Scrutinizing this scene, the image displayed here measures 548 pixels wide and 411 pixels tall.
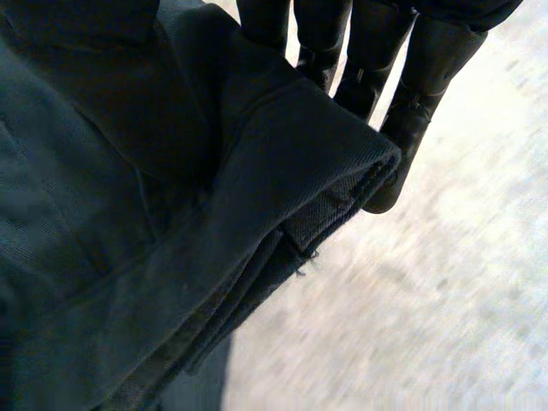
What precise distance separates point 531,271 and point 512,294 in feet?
0.170

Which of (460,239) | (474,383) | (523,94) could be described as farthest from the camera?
(523,94)

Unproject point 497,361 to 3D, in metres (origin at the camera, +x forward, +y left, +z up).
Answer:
(0.473, -0.321, -0.225)

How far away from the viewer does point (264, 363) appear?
48.9cm

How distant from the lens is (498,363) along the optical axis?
47.2 cm

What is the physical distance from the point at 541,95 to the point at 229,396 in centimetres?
78.4

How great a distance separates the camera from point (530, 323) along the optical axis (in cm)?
49.1

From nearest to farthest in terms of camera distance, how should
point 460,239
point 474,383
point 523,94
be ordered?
point 474,383 < point 460,239 < point 523,94

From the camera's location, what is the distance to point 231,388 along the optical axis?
47.7cm

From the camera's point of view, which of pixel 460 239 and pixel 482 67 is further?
pixel 482 67

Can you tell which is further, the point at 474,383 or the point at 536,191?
the point at 536,191

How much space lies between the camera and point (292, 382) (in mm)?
477

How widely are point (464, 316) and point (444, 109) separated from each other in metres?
0.388

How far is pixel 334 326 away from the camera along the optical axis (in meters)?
0.504

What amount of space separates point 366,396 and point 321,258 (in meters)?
0.203

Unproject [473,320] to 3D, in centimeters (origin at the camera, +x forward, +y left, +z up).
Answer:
(49.6, -30.0, -17.5)

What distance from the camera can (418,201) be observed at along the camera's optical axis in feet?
1.899

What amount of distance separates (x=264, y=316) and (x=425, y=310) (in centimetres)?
24.3

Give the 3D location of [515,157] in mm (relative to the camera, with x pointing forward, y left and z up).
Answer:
(604, -441, 83)

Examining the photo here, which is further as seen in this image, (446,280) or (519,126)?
(519,126)

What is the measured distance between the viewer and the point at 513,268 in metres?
0.524

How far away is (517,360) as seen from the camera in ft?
1.548

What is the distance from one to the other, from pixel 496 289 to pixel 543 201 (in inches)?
7.37
